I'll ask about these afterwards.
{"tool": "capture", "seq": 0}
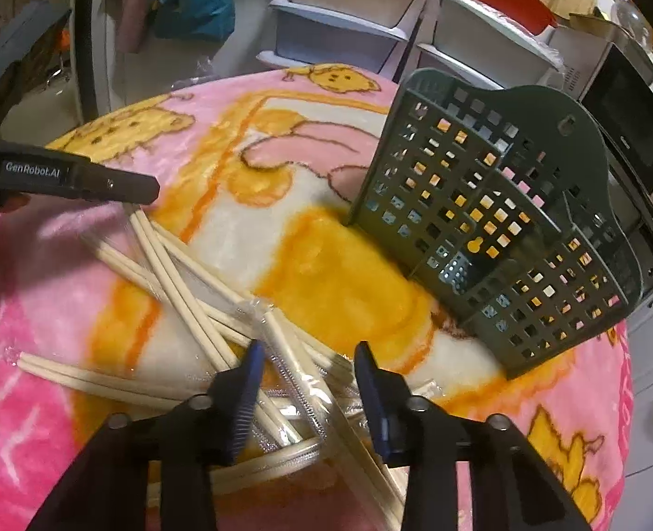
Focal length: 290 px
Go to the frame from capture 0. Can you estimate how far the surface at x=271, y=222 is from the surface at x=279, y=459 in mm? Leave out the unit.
142
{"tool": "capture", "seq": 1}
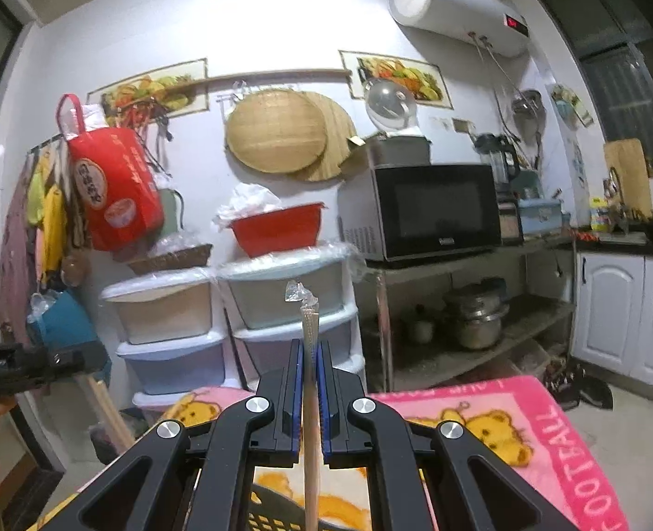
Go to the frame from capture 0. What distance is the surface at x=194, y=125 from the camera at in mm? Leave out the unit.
240
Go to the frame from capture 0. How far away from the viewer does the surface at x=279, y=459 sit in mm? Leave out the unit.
95
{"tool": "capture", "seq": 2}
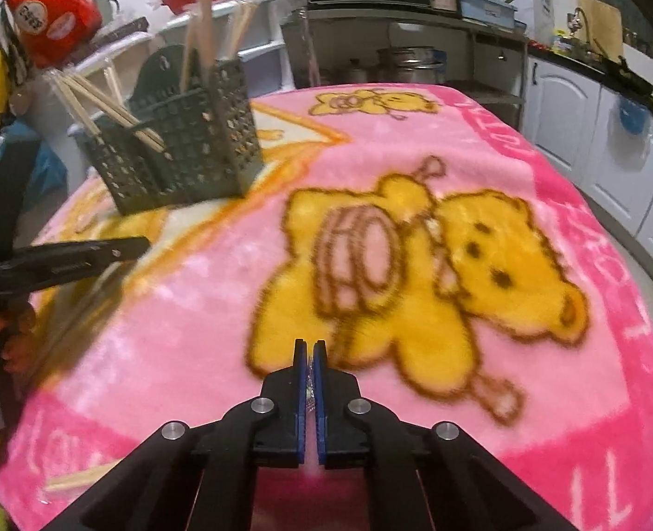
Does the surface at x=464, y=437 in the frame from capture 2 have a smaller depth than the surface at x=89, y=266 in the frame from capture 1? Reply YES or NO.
YES
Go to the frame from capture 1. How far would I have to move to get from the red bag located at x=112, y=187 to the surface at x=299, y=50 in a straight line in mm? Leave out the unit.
977
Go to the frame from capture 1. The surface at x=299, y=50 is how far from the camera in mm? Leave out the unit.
1018
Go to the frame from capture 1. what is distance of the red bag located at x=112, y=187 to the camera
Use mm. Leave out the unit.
650
